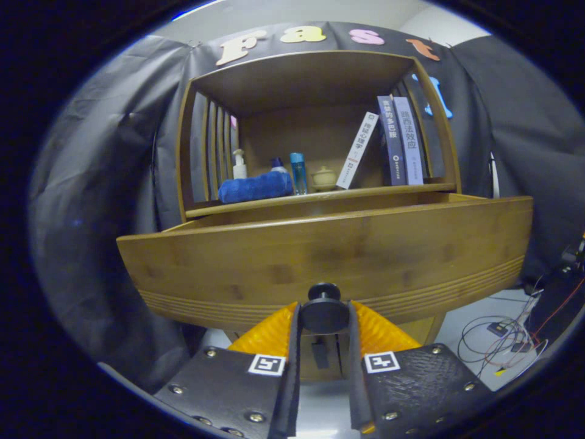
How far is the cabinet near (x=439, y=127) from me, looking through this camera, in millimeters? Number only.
280
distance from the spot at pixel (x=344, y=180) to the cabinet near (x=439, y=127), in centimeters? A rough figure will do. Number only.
28
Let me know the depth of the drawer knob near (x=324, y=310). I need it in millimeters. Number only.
118
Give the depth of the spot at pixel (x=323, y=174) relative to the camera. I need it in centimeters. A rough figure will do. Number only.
55
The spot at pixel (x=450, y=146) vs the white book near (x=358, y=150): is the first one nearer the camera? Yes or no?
Yes.
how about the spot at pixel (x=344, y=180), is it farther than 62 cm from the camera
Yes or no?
No.
